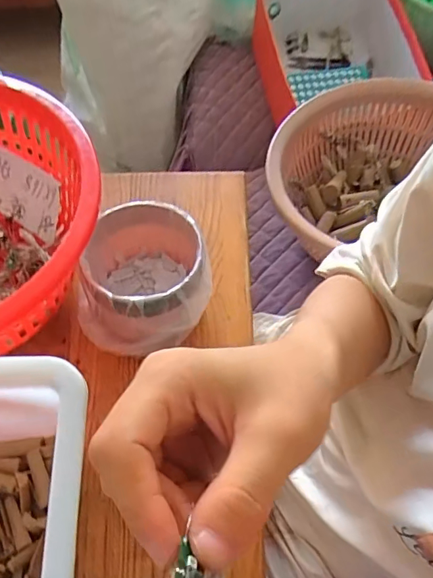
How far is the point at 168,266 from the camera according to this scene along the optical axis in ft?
1.62

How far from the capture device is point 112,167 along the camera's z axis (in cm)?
112.3

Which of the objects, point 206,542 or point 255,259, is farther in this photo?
point 255,259

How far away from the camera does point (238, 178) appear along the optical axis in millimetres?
600

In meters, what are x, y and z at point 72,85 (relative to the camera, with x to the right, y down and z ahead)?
(-0.301, -0.381, 1.033)

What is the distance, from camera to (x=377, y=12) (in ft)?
2.77

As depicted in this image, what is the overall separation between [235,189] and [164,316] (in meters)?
0.23

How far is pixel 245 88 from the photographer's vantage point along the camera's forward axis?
34.09 inches

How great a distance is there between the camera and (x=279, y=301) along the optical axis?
0.63 meters

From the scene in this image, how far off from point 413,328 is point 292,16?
27.50 inches

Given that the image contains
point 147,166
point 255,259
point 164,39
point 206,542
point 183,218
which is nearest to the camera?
point 206,542

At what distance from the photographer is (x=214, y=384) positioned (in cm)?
14.2

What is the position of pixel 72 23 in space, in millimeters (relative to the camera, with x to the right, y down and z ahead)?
(-217, -360, 766)

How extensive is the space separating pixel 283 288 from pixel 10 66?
1.59 meters

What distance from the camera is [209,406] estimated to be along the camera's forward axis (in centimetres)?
14.0

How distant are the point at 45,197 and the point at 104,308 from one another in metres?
0.18

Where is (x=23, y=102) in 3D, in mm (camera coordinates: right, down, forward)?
(-196, -171, 497)

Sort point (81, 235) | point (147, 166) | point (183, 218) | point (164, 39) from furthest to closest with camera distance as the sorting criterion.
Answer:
point (147, 166), point (164, 39), point (183, 218), point (81, 235)

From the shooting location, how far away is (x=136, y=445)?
11.8 centimetres

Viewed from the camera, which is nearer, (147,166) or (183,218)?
(183,218)

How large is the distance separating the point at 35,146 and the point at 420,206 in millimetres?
405

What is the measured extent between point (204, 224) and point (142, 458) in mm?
449

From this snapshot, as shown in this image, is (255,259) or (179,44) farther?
(179,44)
